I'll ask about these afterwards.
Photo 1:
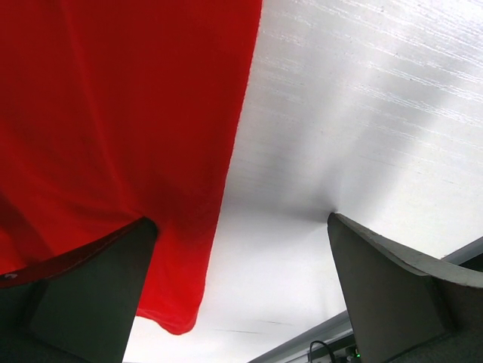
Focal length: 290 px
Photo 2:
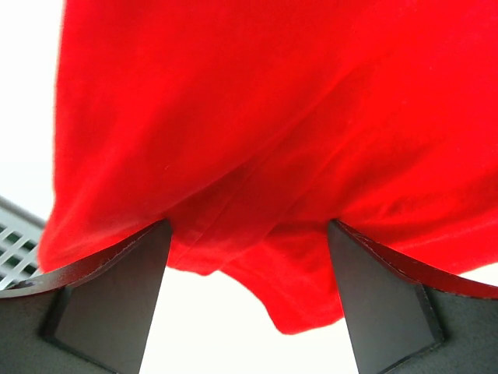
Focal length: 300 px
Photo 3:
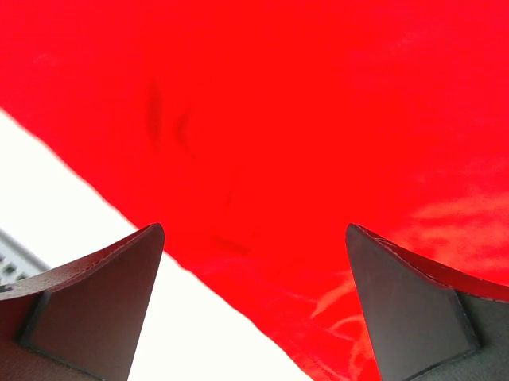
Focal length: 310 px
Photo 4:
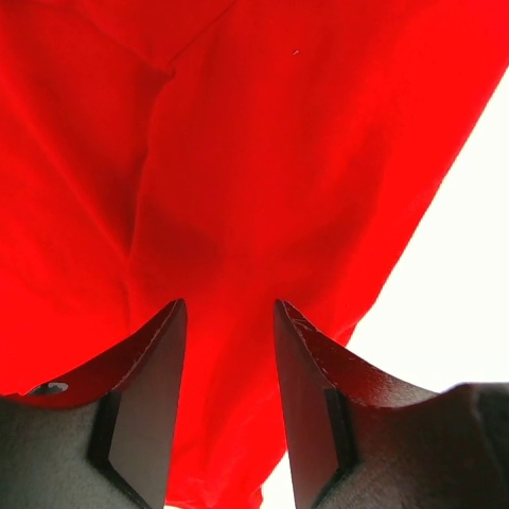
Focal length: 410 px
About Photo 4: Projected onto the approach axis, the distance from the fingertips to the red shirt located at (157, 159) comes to 48 mm.
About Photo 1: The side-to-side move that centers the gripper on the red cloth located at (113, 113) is 37 mm left.
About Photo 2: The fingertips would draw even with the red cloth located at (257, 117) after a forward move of 11 mm.
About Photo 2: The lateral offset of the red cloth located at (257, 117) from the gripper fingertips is 4 mm right.
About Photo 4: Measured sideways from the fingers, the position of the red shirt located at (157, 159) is 25 mm left.
